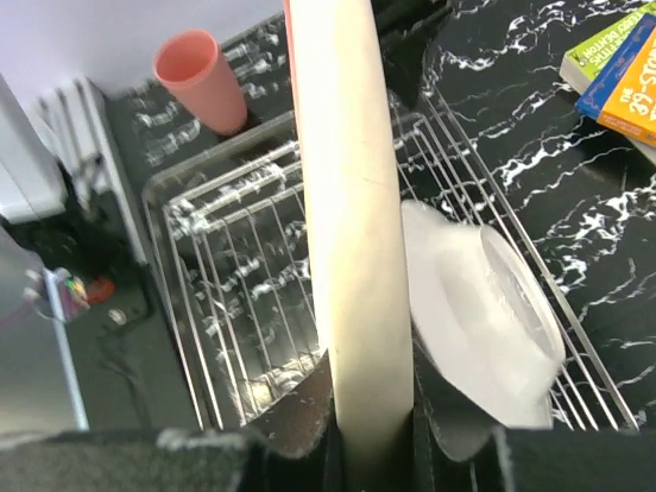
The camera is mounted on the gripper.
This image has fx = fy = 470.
For a grab at the centre of this view, which way would the grab be too far relative to the pink cup, left or right?
Right

If the pink cup were shoved to the left across the picture, would it head toward the edge or the middle?
The edge

